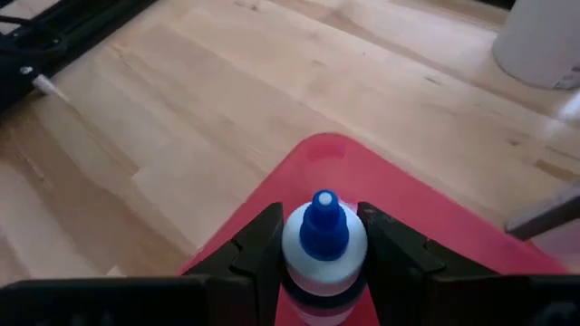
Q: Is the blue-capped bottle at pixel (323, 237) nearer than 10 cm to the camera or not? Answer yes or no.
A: Yes
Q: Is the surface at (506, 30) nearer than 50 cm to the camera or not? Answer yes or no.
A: Yes
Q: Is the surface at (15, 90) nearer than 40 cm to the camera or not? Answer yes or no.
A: Yes
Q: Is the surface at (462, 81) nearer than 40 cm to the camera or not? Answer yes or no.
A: Yes
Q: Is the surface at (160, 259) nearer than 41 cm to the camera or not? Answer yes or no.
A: Yes
